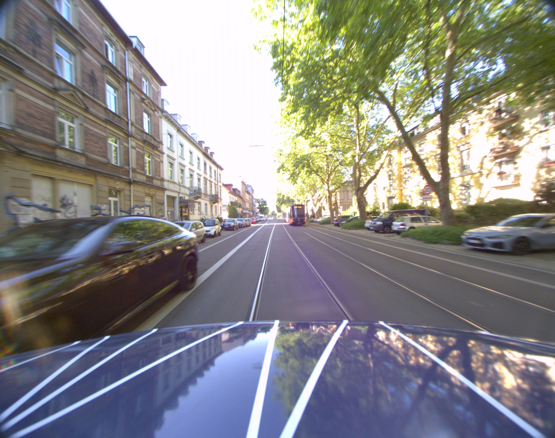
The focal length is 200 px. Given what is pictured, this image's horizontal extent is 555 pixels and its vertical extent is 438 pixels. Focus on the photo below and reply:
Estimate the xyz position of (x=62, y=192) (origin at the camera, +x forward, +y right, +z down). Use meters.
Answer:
(11.00, -11.62, -1.41)

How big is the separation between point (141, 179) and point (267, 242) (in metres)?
12.2

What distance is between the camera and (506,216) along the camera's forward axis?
15572 mm

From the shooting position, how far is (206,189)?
34.2 m

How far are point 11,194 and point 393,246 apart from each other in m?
17.9

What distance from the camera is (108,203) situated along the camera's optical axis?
13.6 m

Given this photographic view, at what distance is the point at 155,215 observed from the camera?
18.7 metres

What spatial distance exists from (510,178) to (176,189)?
31.8 metres

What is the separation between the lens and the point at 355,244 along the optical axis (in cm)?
1124

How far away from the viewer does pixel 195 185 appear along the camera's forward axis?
95.4 ft

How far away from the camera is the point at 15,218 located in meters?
8.71

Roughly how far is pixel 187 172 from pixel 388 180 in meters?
32.6

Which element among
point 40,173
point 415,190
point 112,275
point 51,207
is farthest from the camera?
point 415,190

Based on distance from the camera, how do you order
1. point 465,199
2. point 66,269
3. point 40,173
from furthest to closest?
point 465,199 → point 40,173 → point 66,269

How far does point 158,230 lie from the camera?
4028 mm

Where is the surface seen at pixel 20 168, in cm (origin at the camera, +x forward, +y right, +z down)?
(892, -1129, -220)

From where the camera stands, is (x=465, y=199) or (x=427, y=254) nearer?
(x=427, y=254)

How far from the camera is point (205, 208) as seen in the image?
3324 centimetres

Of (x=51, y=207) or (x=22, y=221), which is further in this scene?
(x=51, y=207)

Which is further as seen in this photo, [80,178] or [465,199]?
[465,199]

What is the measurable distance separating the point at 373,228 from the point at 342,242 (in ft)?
21.9

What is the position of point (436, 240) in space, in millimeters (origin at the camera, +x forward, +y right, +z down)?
(10608, 8298, 1152)

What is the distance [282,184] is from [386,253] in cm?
5548
